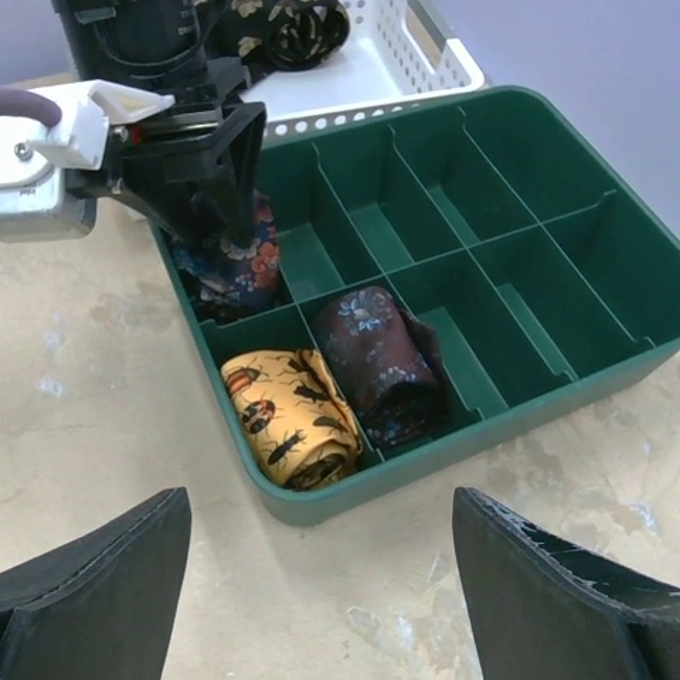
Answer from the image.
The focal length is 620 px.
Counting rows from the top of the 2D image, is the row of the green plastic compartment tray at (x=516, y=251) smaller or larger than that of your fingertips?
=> smaller
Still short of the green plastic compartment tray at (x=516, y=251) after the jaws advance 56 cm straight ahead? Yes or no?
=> no
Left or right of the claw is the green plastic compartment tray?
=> right
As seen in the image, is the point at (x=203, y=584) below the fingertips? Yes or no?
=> yes
